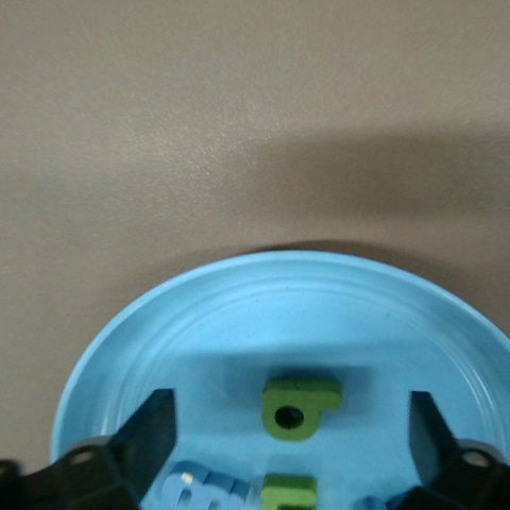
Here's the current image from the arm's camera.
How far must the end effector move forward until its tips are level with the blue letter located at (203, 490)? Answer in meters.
0.011 m ahead.
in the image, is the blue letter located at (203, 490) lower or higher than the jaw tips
The blue letter located at (203, 490) is lower in the image.
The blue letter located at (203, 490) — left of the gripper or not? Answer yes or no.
Yes.
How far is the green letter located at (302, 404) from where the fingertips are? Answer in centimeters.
0.6 cm from the fingertips.
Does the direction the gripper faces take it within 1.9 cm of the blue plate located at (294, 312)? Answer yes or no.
No.
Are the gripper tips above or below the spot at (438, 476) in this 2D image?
The gripper tips appear above the spot at (438, 476) in the 2D image.
